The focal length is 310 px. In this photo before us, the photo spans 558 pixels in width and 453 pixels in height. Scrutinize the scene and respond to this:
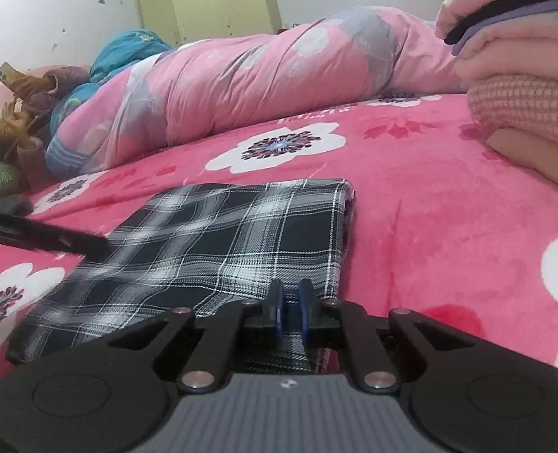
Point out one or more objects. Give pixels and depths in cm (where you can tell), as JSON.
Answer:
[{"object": "person", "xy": [23, 114]}, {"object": "pink blanket", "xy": [428, 217], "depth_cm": 23.1}, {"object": "folded black-and-white checked cloth", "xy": [217, 250], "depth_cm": 19.3}, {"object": "pink quilt", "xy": [242, 81], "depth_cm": 67.1}]

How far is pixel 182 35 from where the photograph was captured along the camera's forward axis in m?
2.010

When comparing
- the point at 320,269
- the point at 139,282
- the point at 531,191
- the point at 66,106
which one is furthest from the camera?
the point at 66,106

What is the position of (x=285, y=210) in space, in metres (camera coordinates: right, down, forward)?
(0.004, -0.011, 0.207)

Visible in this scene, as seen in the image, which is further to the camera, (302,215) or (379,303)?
(302,215)

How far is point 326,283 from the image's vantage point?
138mm

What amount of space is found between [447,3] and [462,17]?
28 millimetres

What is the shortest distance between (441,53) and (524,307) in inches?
31.54

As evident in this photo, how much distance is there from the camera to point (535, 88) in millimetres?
206

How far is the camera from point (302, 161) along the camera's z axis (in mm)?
432

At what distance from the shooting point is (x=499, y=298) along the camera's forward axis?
136 millimetres

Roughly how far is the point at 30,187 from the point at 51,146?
20.0 cm

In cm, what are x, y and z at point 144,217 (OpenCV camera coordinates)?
(-13.7, -0.9, 29.4)

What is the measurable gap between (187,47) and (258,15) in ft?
5.108

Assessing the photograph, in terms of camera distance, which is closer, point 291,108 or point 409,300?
point 409,300

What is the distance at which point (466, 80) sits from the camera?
0.358 m

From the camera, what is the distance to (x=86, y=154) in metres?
0.764

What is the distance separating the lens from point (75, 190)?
688 millimetres
